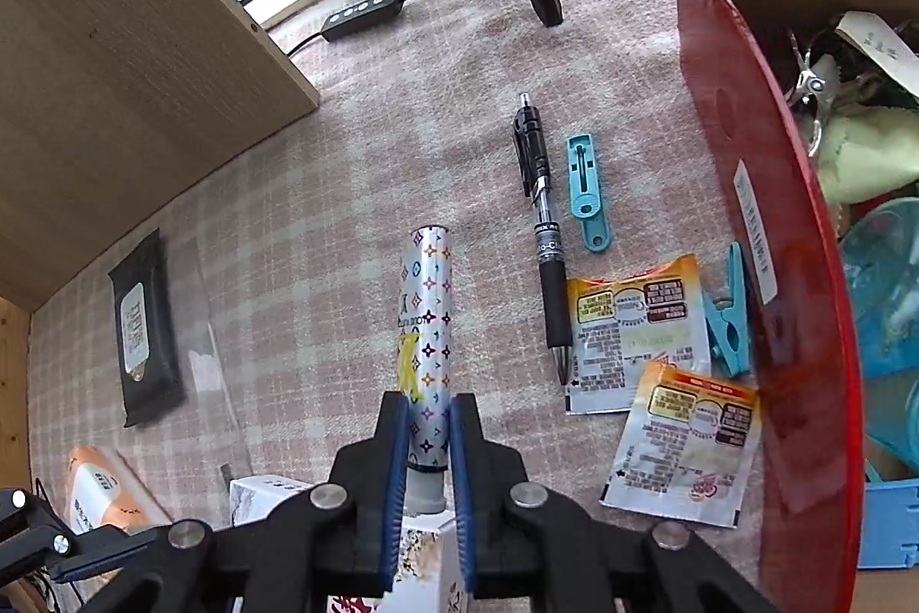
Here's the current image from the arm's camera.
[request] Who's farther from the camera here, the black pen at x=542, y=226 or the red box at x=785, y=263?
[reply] The black pen.
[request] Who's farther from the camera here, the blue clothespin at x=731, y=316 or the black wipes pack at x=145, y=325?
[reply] The black wipes pack.
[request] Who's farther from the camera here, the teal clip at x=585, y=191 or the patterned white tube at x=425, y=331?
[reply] The teal clip.
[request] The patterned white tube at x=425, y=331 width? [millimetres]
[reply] Around 14 millimetres.
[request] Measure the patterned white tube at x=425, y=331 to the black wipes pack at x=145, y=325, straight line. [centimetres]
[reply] Around 26.3 centimetres.
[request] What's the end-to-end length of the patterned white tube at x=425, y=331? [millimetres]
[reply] Around 66 millimetres.
